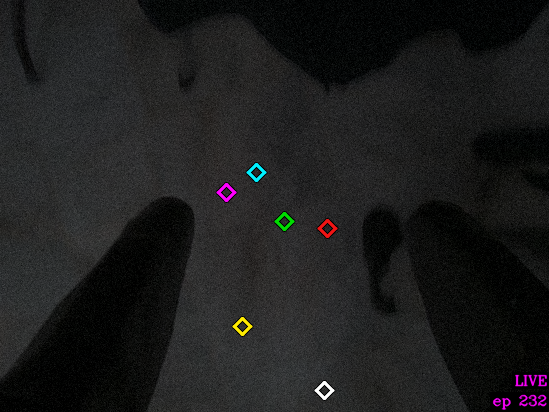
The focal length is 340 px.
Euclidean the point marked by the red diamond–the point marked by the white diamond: 0.305 meters
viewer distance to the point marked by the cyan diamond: 0.674 meters
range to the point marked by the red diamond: 0.649 meters
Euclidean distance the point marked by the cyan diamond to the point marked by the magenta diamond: 0.072 meters
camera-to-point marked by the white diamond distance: 0.643 meters
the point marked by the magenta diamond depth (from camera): 0.684 meters
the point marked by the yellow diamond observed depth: 0.674 meters
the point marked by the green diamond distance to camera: 0.664 meters
